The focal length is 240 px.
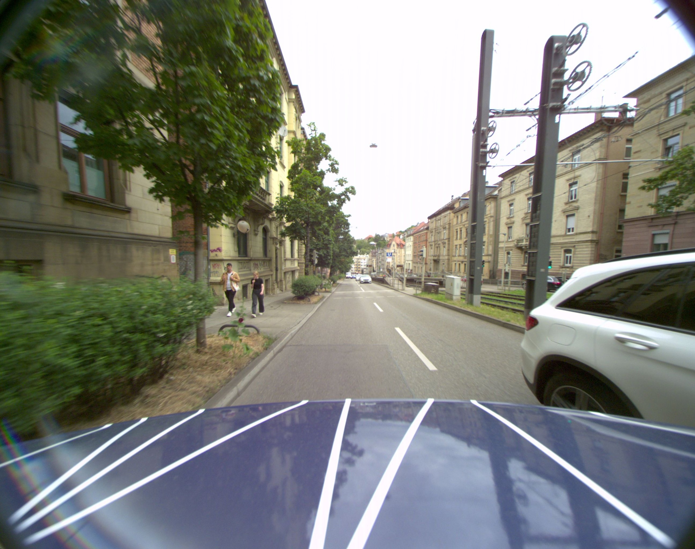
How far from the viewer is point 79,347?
1.73 metres

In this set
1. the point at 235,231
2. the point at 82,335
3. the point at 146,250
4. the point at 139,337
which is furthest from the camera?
the point at 235,231

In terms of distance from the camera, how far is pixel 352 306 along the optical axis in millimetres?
12933

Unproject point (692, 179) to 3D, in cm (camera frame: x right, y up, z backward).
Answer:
(1762, 502, -1253)

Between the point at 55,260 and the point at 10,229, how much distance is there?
694mm

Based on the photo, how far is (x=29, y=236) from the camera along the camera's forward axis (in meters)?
3.97

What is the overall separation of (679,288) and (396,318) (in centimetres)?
763

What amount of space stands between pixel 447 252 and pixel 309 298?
2075 inches

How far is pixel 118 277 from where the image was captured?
565cm

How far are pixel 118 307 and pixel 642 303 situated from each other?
4046mm

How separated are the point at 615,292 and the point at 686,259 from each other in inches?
1033

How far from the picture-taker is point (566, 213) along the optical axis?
26270 millimetres

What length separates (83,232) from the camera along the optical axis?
4.80 m

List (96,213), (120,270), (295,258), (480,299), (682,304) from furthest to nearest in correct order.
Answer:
(295,258), (120,270), (96,213), (480,299), (682,304)

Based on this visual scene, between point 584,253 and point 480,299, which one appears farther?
point 584,253

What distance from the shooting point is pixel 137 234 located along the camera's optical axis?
6060 millimetres

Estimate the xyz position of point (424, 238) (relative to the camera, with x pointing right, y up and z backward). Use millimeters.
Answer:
(23889, 12120, -76911)

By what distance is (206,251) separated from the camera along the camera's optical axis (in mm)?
10025

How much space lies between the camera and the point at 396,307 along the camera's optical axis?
11961 mm

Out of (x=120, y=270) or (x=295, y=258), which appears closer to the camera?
(x=120, y=270)

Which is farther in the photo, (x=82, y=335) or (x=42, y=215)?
(x=42, y=215)

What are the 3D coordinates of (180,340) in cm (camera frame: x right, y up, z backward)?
(-171, -65, -248)

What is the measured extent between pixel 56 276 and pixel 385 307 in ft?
34.4
